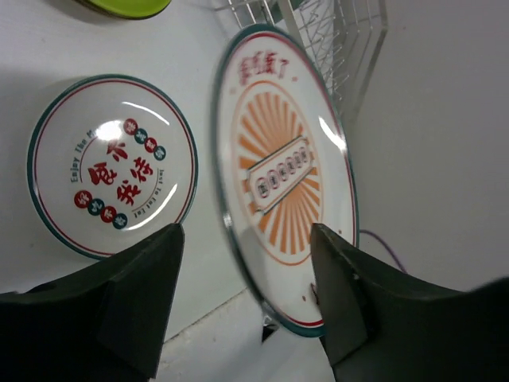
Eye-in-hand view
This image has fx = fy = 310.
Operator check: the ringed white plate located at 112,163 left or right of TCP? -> left
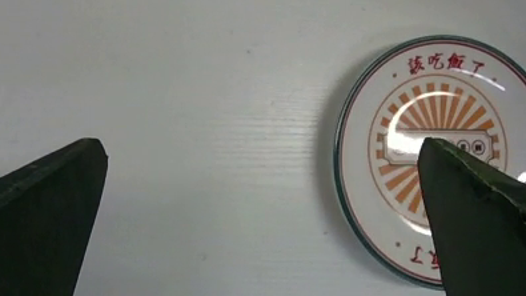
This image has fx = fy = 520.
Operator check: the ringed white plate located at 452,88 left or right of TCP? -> right
